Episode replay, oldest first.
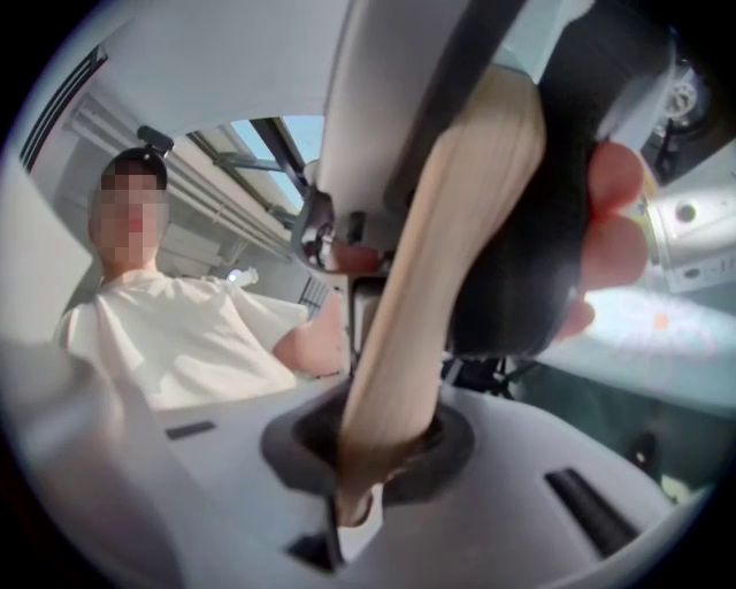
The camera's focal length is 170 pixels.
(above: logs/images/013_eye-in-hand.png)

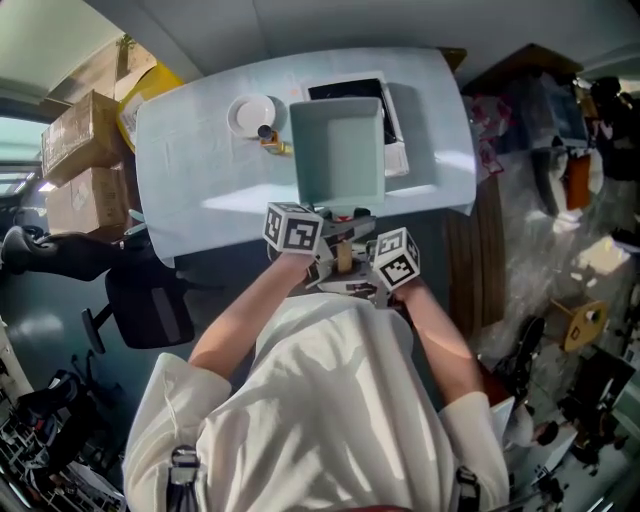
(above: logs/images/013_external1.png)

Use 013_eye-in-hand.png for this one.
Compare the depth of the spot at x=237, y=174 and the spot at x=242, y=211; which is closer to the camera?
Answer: the spot at x=237, y=174
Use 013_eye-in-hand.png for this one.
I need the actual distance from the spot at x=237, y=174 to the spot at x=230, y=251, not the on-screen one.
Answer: approx. 2.27 m
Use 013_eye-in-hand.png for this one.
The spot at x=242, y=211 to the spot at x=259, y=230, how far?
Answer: approx. 0.89 m
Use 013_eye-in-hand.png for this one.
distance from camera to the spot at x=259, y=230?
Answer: approx. 4.08 m
